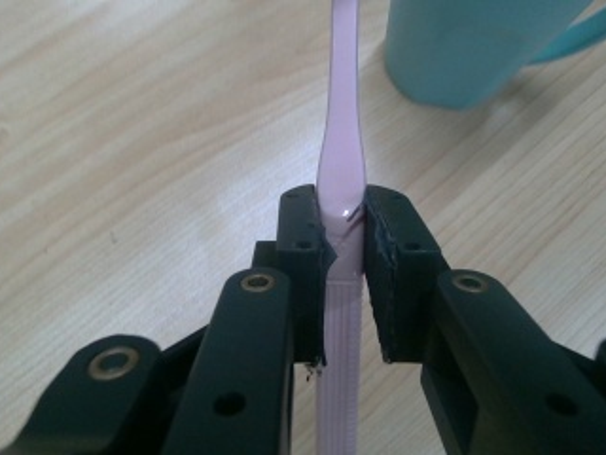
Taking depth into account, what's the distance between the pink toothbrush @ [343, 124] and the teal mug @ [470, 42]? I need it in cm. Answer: about 10.4 cm
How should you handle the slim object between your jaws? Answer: Grip it firmly enough that it doesn't slip, but gently enough not to bend or crack the thin plastic.
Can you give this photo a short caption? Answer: A dark two-jawed gripper closes around a slim pink plastic item above a light wood-grain surface.
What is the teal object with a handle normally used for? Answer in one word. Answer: Drinking
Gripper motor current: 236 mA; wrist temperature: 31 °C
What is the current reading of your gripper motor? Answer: 236 mA
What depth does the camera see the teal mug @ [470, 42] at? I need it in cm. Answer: about 17.3 cm
